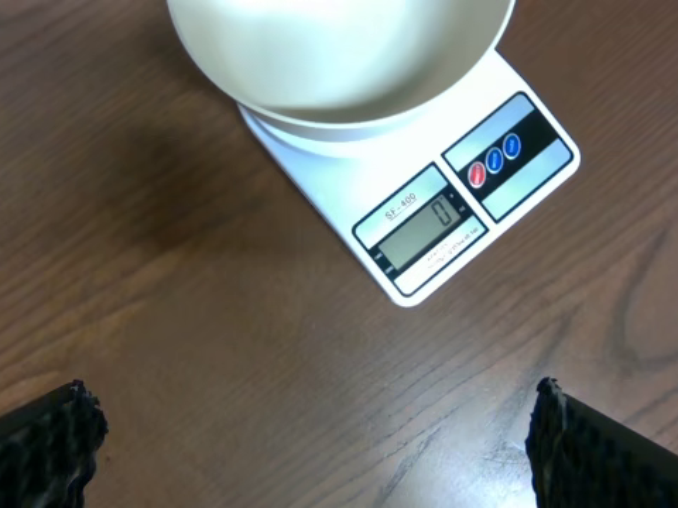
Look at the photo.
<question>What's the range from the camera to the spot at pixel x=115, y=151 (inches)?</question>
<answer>12.3 inches</answer>
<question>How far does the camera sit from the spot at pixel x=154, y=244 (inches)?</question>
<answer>11.9 inches</answer>
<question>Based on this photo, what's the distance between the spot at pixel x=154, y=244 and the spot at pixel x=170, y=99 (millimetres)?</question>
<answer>103 millimetres</answer>
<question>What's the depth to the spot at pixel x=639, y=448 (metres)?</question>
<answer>0.072 metres</answer>
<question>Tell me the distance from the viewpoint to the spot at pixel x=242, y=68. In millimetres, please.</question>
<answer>267 millimetres</answer>
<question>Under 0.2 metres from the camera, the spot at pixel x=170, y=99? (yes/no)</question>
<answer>No</answer>
